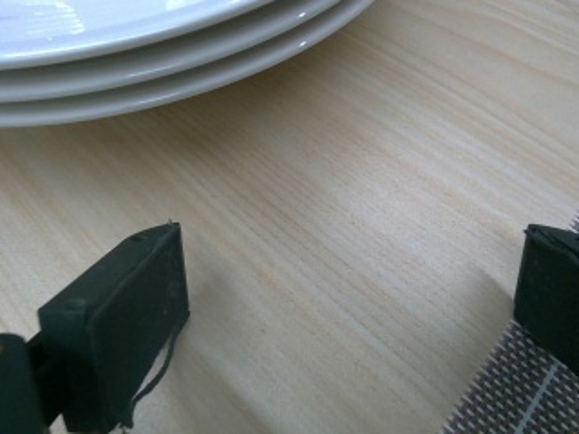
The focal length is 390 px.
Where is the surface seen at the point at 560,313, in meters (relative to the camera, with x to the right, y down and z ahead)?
(0.051, 0.018, 0.071)

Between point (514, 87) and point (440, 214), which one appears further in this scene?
point (514, 87)

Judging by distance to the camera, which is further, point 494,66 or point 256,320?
point 494,66

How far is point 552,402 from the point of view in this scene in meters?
0.085

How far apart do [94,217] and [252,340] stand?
5.9 centimetres

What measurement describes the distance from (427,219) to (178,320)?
71mm

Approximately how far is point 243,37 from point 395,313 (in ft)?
0.243

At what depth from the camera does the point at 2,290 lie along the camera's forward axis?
10.8 cm

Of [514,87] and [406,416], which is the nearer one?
[406,416]

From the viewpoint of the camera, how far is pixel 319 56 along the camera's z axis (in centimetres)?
14.4

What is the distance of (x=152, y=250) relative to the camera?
0.242 ft

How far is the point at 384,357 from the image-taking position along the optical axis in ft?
0.305

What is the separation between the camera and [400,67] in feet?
0.457

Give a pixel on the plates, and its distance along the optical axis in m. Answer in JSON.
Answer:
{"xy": [132, 55], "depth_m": 0.082}

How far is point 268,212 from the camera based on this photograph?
114 mm

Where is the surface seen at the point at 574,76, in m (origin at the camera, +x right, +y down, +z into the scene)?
(0.102, -0.050, 0.133)

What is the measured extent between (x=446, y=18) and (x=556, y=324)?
0.127 metres

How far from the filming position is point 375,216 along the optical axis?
0.111 metres
